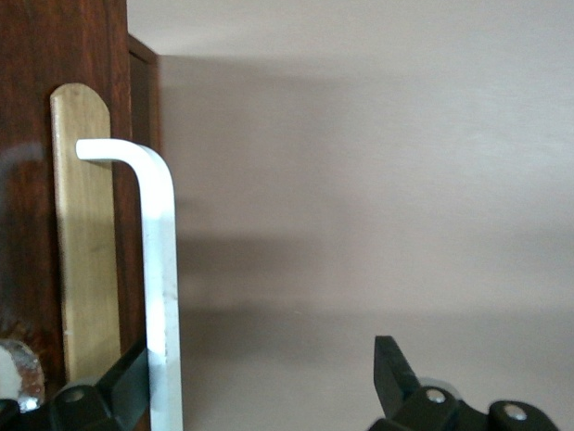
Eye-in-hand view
Quick one: depth of the spot at (243, 421)? Tell me briefly. Estimated at 0.291 m.
Is the spot at (249, 245) less than 0.67 m out from the lens? Answer yes or no. yes
Distance of the spot at (290, 172) from the lens? Tell me briefly. Depth: 0.275 m.
What depth does the camera see the spot at (196, 363) at? Tell me briefly. Somewhere near 0.296 m.
Give the depth of the spot at (399, 176) relative to the camera. Tell me briefly. The depth is 0.261 m.
How far away does the spot at (68, 104) sit from the point where this was shot? Tell me briefly. It's 0.130 m away.
